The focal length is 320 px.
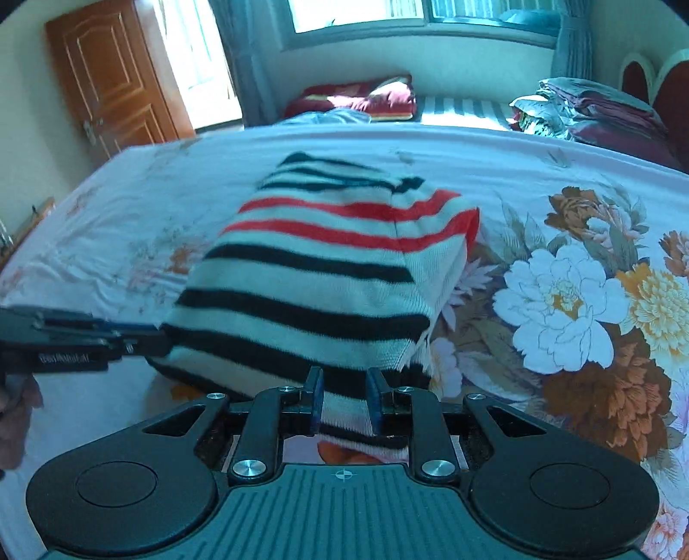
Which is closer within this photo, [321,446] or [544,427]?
[544,427]

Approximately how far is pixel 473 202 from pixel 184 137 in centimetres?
285.1

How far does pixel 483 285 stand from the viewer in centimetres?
25.6

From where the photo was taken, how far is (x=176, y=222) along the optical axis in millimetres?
420

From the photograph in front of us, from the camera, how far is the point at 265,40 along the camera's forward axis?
150.5 cm

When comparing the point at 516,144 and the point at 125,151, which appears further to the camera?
the point at 125,151

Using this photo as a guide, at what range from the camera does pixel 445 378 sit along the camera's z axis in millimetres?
209

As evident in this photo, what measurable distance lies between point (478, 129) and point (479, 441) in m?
0.530

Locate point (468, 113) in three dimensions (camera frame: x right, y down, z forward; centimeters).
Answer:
(59.8, -88.1, 127.8)

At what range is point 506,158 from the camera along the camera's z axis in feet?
1.260

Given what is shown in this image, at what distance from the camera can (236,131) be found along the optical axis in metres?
0.630

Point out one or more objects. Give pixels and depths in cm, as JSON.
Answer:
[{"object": "wooden door", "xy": [111, 76], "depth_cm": 146.3}, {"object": "red pillow", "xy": [357, 96], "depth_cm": 141.2}]

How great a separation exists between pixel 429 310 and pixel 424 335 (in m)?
0.017

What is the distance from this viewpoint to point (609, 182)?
32.0 centimetres

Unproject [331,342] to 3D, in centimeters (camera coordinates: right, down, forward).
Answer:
(-0.7, 2.7, 19.5)

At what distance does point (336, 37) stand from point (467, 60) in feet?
2.535

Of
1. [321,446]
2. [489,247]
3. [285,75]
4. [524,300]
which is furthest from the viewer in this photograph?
[285,75]

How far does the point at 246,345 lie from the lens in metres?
0.205
